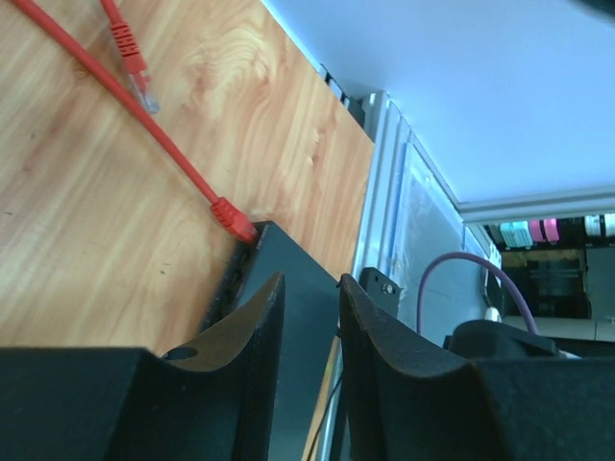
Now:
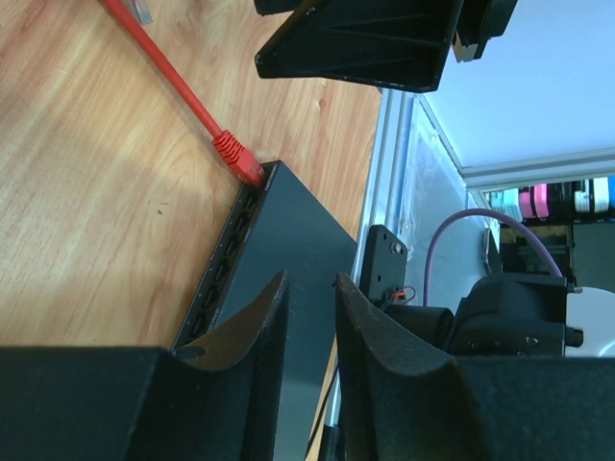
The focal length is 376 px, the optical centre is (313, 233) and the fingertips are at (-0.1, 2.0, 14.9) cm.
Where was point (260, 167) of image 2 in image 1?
[253, 227]
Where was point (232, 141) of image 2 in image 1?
[227, 207]
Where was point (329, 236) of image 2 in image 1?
[319, 286]
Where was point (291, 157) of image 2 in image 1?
[285, 211]
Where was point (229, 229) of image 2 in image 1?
[224, 283]
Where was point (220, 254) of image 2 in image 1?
[216, 307]
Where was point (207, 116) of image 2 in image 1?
[205, 186]
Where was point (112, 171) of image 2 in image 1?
[122, 240]
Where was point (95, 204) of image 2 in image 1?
[107, 270]
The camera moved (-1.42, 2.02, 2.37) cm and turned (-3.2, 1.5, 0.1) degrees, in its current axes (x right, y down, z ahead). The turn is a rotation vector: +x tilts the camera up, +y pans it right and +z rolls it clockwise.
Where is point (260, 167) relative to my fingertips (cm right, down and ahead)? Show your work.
In image 1: (253, 227)
Lens distortion: small
With the camera's turn undone = (253, 227) rotated by (3.2, -1.5, -0.1) degrees = (243, 206)
Parallax in y = 206 - 167 = 39 px
Pixels from centre = 206 - 233 = -27 px
Depth = (focal length · move down - pixels from centre · move ahead) / parallax = (376 · 2.02 - (-27) · 2.37) / 39 = (759.52 - (-63.99)) / 39 = 823.51 / 39 = 21.1 cm
Right of the camera = (x - centre x) · depth / focal length = (260 - 313) · 21.1 / 376 = -3.0 cm
Down from the camera = (y - centre y) · depth / focal length = (167 - 233) · 21.1 / 376 = -3.7 cm
Offset = (right, down, depth) - fingertips = (-3.0, -3.7, 21.1) - (-0.1, 2.0, 14.9) = (-2.9, -5.7, 6.2) cm
Would the fingertips close on that exact spot? no
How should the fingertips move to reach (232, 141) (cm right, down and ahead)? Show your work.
In image 1: (227, 207)
Lens distortion: small
With the camera's turn undone = (227, 207) rotated by (3.2, -1.5, -0.1) degrees = (216, 186)
Parallax in y = 186 - 141 = 45 px
Pixels from centre = 186 - 233 = -47 px
Depth = (focal length · move down - pixels from centre · move ahead) / parallax = (376 · 2.02 - (-47) · 2.37) / 45 = (759.52 - (-111.39)) / 45 = 870.91 / 45 = 19.4 cm
Right of the camera = (x - centre x) · depth / focal length = (232 - 313) · 19.4 / 376 = -4.2 cm
Down from the camera = (y - centre y) · depth / focal length = (141 - 233) · 19.4 / 376 = -4.7 cm
Offset = (right, down, depth) - fingertips = (-4.2, -4.7, 19.4) - (-0.1, 2.0, 14.9) = (-4.1, -6.7, 4.5) cm
Would the fingertips close on that exact spot? no
